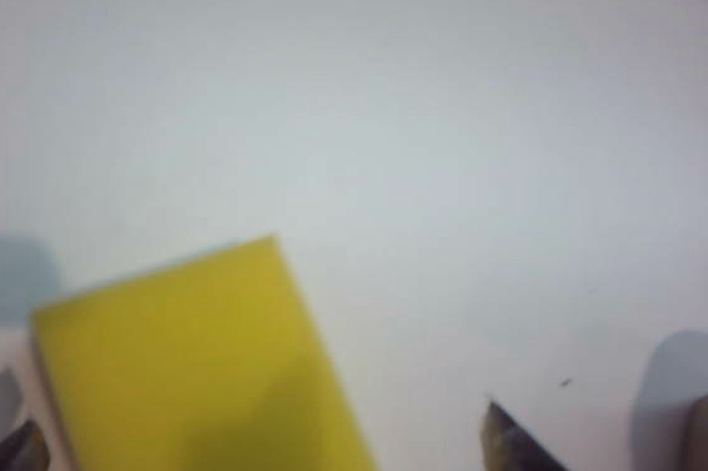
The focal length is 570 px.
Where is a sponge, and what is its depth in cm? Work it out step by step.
Pixel: (199, 395)
Endpoints: (76, 453), (331, 368)
Apparent size = sqrt((331 - 76)**2 + (453 - 368)**2) = 269 px
Physical size ~ 7.1 cm
Distance from the camera = focal length * physical size / apparent size = 570 * 7.1 / 269 = 15.0 cm
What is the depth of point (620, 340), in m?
0.25
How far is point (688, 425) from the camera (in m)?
0.25
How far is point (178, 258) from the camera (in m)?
0.20
